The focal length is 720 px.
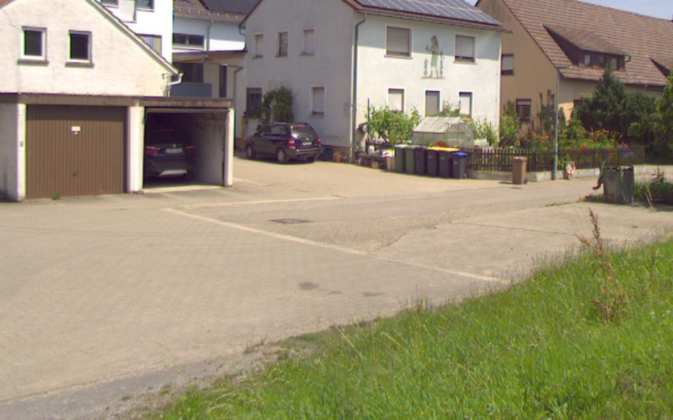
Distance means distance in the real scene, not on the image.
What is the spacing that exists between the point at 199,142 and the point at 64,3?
648 cm

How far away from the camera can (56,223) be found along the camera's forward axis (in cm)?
1395

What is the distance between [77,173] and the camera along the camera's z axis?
18084mm

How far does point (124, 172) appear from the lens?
1890 cm

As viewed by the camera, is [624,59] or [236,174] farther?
[624,59]

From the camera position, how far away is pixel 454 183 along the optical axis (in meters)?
24.8

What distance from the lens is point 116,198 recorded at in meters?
18.0

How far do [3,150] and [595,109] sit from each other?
30.8 meters

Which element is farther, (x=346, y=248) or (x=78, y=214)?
(x=78, y=214)

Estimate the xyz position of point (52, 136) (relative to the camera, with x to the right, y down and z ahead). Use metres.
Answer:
(-6.95, -1.73, 17.57)

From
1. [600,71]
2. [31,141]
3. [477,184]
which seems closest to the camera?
[31,141]

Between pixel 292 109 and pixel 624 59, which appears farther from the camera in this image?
pixel 624 59

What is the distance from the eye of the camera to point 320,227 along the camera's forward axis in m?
14.1

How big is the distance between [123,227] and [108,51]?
1239cm

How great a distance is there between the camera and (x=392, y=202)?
1886cm

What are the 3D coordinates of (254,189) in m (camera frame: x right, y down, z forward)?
(-2.38, -0.60, 21.07)

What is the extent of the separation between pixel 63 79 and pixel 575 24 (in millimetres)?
35263

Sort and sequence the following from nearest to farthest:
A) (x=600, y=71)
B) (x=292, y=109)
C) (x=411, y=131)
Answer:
(x=411, y=131)
(x=292, y=109)
(x=600, y=71)

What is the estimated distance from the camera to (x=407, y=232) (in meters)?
13.5

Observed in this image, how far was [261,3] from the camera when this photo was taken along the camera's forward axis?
36.0m

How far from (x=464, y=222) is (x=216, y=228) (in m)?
5.08

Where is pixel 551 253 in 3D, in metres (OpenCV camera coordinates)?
(3.30, 0.63, 11.15)

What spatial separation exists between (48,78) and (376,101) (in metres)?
14.6
